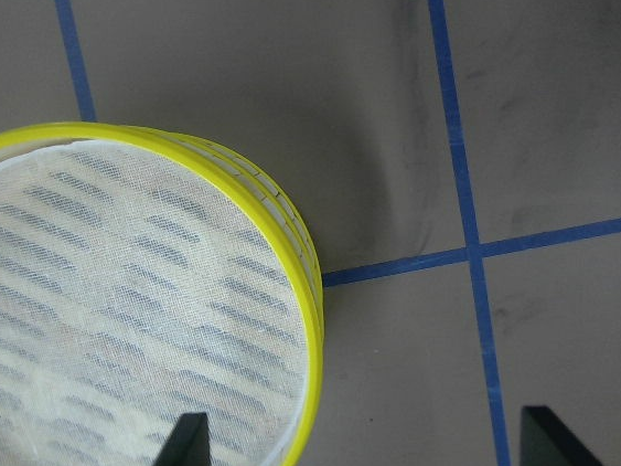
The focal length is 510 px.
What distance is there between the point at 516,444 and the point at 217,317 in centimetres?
25.2

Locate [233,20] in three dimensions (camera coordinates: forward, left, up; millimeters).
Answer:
(334, 51, 139)

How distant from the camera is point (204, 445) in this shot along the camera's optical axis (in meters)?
0.142

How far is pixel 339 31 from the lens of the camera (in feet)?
1.097

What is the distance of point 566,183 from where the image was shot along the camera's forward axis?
346mm

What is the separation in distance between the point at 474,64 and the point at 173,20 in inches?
7.91

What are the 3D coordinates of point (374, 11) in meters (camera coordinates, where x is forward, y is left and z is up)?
(0.332, -0.042, 0.145)

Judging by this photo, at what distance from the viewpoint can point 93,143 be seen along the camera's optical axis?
0.261 meters

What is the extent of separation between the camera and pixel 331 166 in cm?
34.7

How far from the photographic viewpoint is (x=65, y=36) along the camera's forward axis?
337 millimetres

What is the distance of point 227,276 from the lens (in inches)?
10.66

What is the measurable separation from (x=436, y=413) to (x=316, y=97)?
0.242 meters

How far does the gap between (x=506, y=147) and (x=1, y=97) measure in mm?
341

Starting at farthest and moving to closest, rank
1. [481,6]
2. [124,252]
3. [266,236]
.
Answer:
[481,6] → [124,252] → [266,236]

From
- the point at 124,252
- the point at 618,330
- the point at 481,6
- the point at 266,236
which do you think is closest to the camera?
the point at 266,236

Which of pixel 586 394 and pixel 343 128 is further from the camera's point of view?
pixel 586 394

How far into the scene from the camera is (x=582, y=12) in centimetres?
33.0

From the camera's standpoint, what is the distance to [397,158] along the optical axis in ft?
1.134

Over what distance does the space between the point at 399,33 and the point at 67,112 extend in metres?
0.227

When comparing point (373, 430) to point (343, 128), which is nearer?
point (343, 128)

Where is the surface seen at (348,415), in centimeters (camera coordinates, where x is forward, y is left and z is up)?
(37.3, -2.7, -13.3)

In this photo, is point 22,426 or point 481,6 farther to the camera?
point 481,6

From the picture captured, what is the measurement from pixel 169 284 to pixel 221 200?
0.053 m
